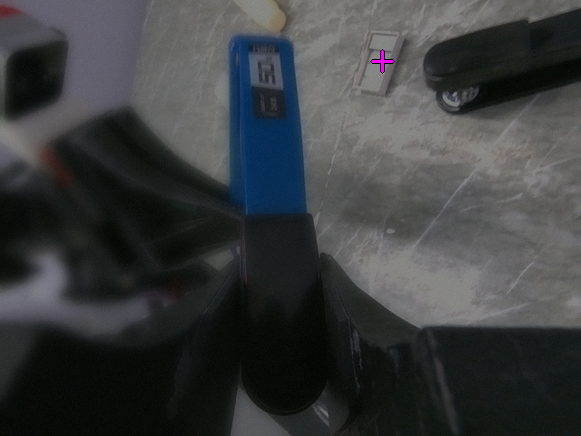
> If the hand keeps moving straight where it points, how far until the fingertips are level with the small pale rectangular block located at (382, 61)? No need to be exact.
approximately 25 cm
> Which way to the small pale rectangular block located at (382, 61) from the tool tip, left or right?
right
